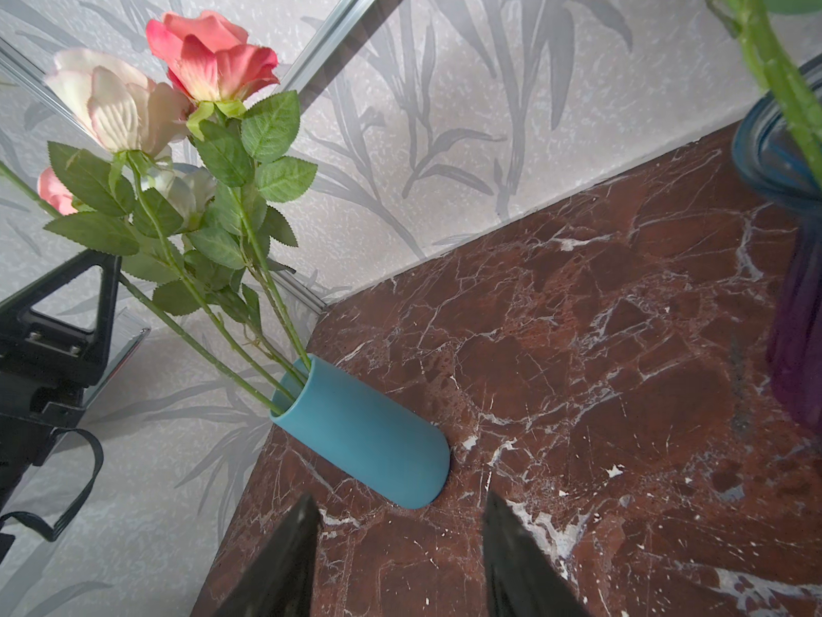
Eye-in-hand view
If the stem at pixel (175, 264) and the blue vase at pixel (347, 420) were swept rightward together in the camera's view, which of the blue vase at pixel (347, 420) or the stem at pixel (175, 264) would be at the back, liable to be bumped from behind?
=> the stem
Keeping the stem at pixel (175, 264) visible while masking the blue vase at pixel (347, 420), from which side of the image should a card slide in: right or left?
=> right
